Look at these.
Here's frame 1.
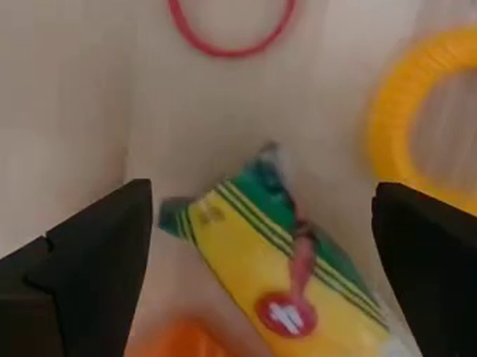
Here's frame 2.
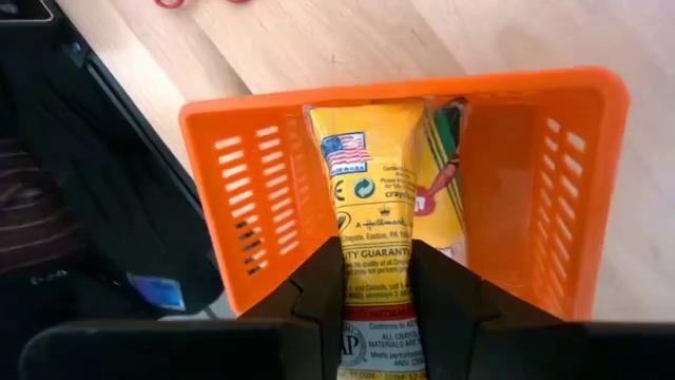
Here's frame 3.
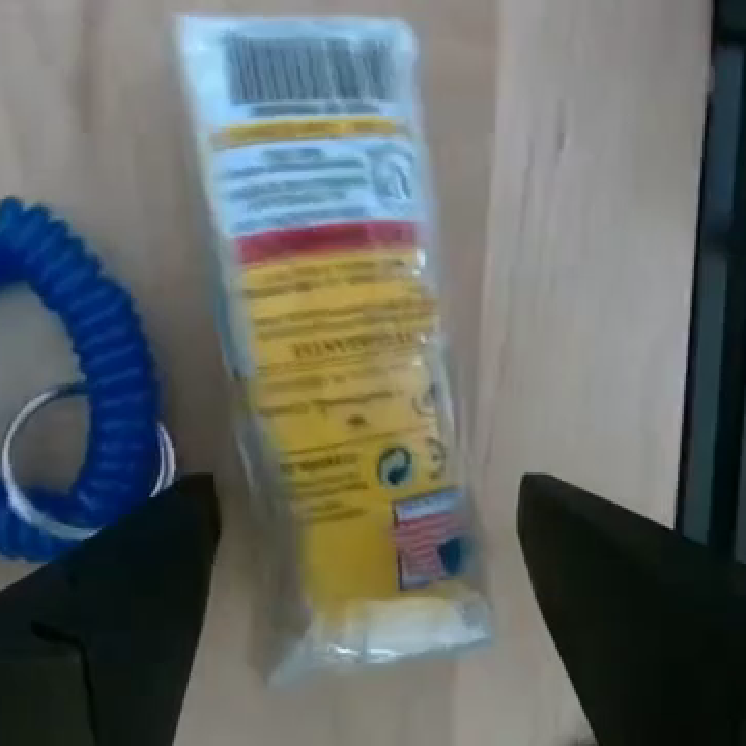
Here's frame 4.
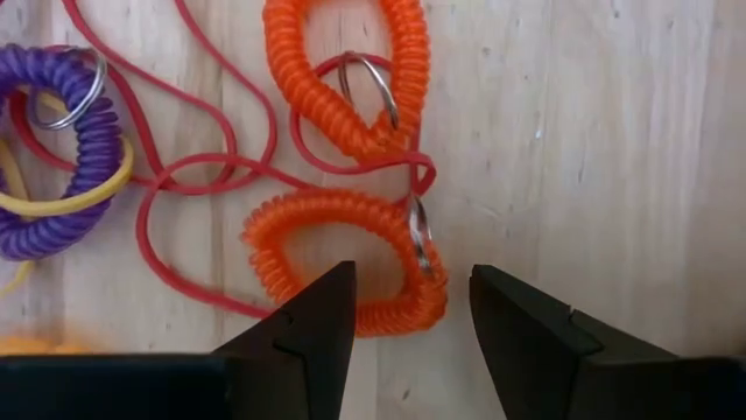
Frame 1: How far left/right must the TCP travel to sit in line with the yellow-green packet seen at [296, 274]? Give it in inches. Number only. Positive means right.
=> 0.3
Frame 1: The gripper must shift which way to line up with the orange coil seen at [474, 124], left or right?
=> right
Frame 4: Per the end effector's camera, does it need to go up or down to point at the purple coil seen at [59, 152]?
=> up
